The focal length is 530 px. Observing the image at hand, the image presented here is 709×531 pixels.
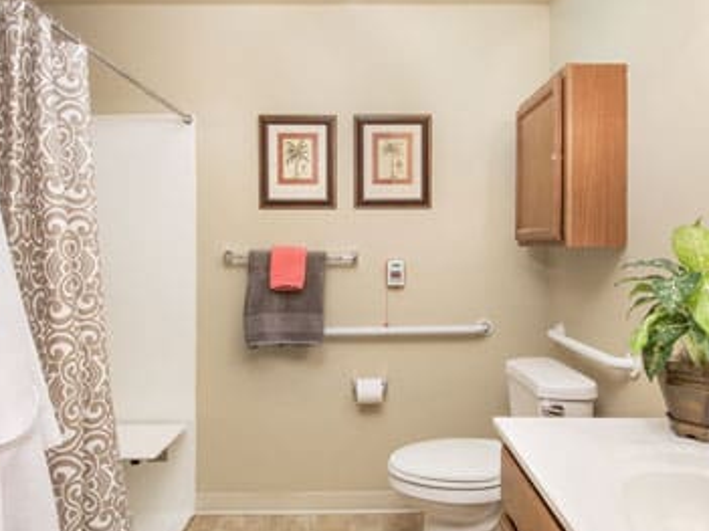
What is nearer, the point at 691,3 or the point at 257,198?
the point at 691,3

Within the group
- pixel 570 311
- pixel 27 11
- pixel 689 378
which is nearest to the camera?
pixel 689 378

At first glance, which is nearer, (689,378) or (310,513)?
(689,378)

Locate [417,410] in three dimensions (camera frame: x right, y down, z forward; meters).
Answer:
(0.30, 0.69, 2.48)

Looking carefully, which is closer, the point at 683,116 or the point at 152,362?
the point at 683,116

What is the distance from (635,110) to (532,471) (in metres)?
1.28

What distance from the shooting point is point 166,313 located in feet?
8.17

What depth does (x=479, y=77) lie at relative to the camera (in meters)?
2.50

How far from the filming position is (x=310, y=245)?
2508 millimetres

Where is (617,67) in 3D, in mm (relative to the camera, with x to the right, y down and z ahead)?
(858, -642, 1723)

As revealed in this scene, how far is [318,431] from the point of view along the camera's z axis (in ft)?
8.18

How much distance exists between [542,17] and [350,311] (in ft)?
5.37

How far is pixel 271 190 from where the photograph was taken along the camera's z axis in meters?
2.51

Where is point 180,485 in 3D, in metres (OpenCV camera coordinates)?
(-0.80, 1.02, 2.46)

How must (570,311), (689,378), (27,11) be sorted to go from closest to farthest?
(689,378) < (27,11) < (570,311)

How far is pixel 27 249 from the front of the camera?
1359 millimetres

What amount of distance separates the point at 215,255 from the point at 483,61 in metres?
1.54

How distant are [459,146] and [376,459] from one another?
1.53 meters

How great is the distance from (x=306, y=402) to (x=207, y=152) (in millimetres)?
1257

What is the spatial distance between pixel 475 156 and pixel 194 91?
4.40 ft

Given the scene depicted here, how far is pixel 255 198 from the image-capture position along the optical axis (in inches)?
99.3

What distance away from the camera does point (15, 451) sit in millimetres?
953

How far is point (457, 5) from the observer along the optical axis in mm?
2491
